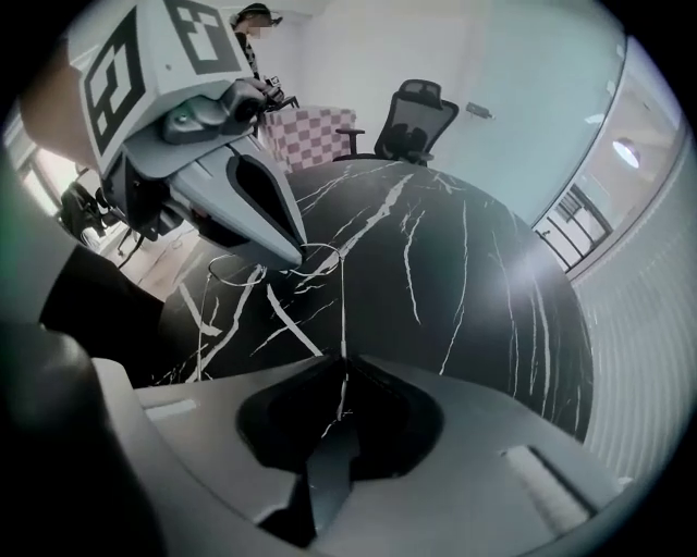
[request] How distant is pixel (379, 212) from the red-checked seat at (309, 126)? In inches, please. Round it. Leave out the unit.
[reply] 43
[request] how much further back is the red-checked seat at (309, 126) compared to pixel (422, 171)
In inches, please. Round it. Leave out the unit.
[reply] 18
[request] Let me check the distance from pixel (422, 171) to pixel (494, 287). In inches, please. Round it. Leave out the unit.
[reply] 14
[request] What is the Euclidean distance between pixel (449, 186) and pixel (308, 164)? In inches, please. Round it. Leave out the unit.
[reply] 41
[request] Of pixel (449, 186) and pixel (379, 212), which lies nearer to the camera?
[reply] pixel (379, 212)
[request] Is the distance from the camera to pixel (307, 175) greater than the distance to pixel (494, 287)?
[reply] yes
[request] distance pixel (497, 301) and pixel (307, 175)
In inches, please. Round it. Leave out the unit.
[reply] 16
